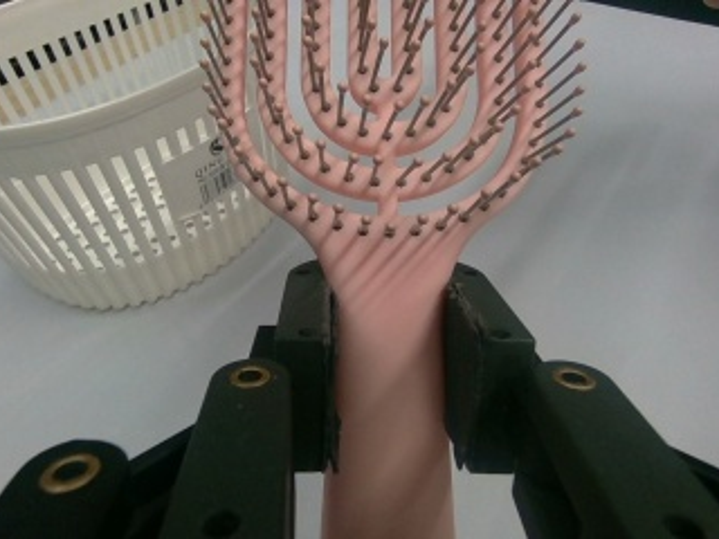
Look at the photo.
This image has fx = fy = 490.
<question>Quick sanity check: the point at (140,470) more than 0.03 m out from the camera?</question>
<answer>yes</answer>
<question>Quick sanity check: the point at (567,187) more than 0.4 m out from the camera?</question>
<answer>no</answer>
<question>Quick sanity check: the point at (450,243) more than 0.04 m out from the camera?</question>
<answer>yes</answer>
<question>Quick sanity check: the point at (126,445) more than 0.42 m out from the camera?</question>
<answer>no</answer>
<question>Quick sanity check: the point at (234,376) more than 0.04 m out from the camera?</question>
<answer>yes</answer>
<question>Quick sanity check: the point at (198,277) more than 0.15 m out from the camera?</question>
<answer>yes</answer>
